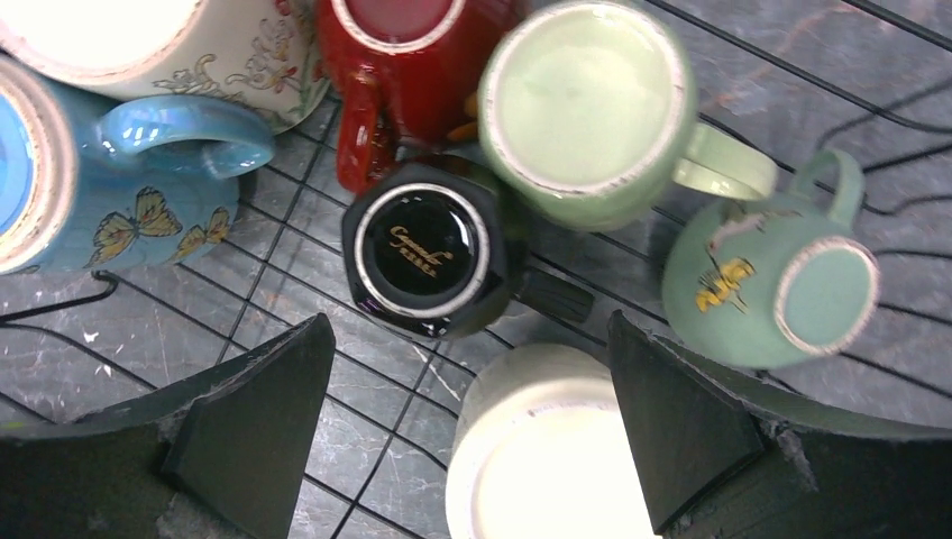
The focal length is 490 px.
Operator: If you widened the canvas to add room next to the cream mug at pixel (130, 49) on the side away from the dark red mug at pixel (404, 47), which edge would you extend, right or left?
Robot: Left
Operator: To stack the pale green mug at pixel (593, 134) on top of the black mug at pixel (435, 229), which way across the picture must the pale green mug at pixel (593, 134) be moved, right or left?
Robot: Left
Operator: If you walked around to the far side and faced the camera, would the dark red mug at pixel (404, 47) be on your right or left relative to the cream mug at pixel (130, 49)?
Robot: Left
